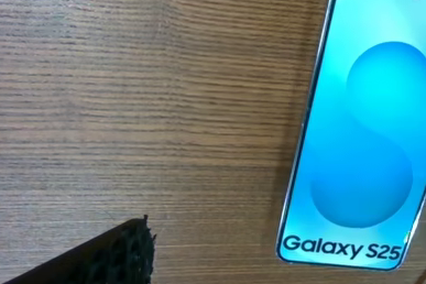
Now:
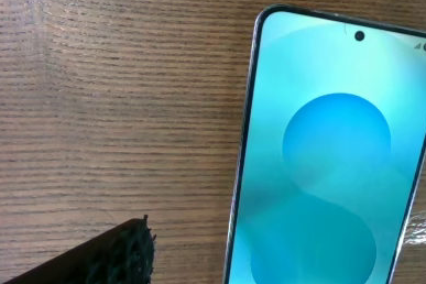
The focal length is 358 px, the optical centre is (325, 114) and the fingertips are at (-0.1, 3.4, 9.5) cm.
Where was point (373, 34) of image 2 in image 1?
out of view
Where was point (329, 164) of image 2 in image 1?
[383, 103]
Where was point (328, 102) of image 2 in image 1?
[387, 49]
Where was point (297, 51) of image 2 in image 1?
[366, 4]
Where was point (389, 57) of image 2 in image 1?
out of view
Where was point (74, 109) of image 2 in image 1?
[178, 44]
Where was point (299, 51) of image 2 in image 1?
[368, 4]
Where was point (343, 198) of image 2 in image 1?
[391, 134]
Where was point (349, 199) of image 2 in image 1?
[395, 135]
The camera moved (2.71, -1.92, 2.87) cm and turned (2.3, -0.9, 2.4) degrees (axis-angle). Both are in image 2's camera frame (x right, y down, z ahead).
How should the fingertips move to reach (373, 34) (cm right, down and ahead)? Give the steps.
In image 1: out of view, so can't triangulate
Depth ≈ 12.5 cm
Right of the camera = (x − centre x) × depth ÷ focal length = (373 − 325) × 12.5 ÷ 358 = 1.7 cm
Down from the camera = (y − centre y) × depth ÷ focal length = (34 − 114) × 12.5 ÷ 358 = -2.8 cm
Offset = (right, down, depth) − fingertips = (1.7, -2.8, 12.5) − (-0.1, 3.4, 9.5) = (1.8, -6.2, 3.0) cm
Between the fingers? no
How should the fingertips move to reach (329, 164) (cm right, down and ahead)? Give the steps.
In image 1: (383, 103)
Lens distortion: small
Corrected for the turn = (383, 103) rotated by (-2.3, 0.9, -2.4) degrees = (389, 115)
Shift in x = 389 − 329 = 60 px
Pixels from centre = 389 − 325 = 64 px
Depth = (focal length × move right − pixels from centre × move ahead) ÷ shift = (358 × 2.71 − 64 × 2.87) ÷ 60 = (970.18 − 183.68) ÷ 60 = 786.5 ÷ 60 = 13.1 cm
Right of the camera = (x − centre x) × depth ÷ focal length = (329 − 325) × 13.1 ÷ 358 = 0.1 cm
Down from the camera = (y − centre y) × depth ÷ focal length = (164 − 114) × 13.1 ÷ 358 = 1.8 cm
Offset = (right, down, depth) − fingertips = (0.1, 1.8, 13.1) − (-0.1, 3.4, 9.5) = (0.2, -1.6, 3.6) cm
Between the fingers? no
